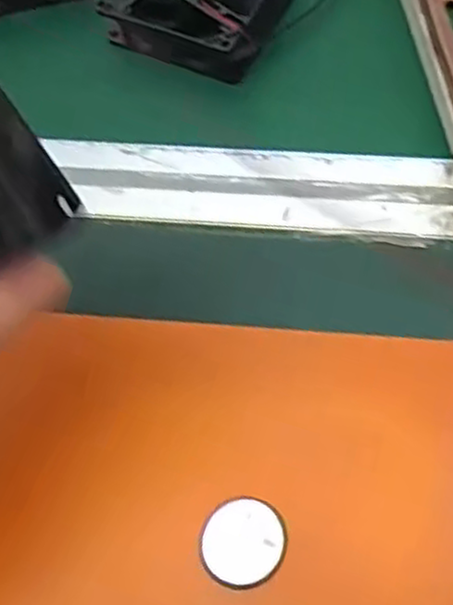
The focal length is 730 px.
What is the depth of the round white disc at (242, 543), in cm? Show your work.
Edge pixels: (242, 497), (242, 590)
True span ≈ 3.2 cm
Span in the image = 590 - 497 = 93 px
Distance = focal length · true span / span in the image = 730 · 3.2 / 93 = 25.1 cm
